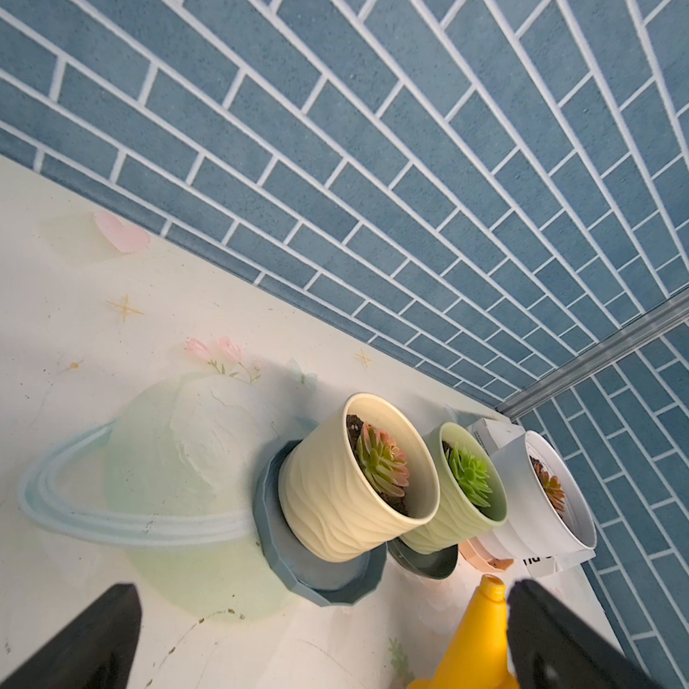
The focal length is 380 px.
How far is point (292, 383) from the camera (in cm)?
43.9
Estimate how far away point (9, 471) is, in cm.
22.6
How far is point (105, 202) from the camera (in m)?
0.423
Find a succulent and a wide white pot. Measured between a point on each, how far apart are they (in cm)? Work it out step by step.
Succulent: at (383, 460), depth ≈ 30.4 cm
Wide white pot: at (341, 520), depth ≈ 28.0 cm
Gap in the image plane ≈ 4.9 cm
Depth gap = 30.4 − 28.0 = 2.4 cm
Total distance = √(gap in the image plane² + depth gap²) = √(4.9² + 2.4²) = 5.5 cm
